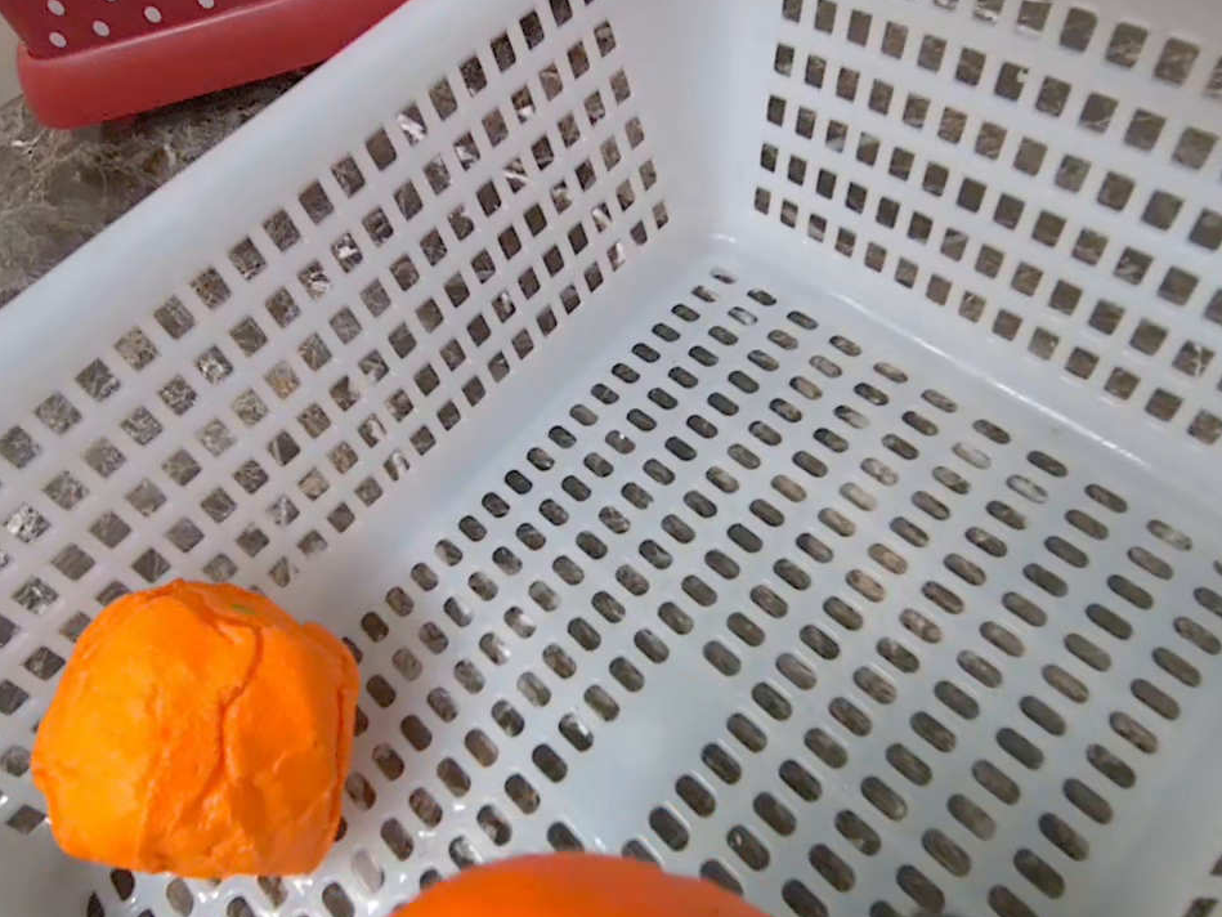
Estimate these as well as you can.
Moving the orange at (192,751) over to the basket at (981,375) requires a horizontal shift in the frame to the right.
Vertical direction in the photo, the orange at (192,751) to the basket at (981,375): up.
